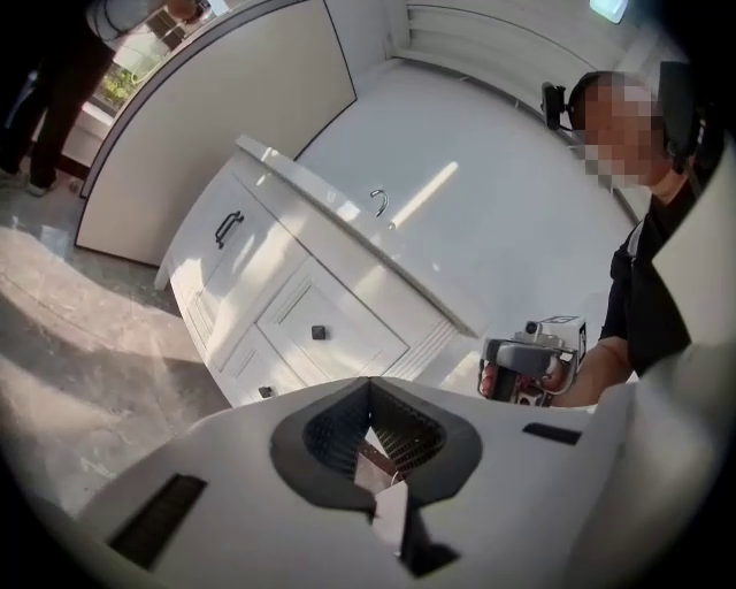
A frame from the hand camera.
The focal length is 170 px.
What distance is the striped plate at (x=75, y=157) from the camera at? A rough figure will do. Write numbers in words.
not in frame

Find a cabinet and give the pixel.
(x=248, y=275)

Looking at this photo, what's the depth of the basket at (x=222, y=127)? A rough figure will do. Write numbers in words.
no basket in view

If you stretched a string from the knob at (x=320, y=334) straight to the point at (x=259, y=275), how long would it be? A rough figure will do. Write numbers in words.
twenty-three centimetres

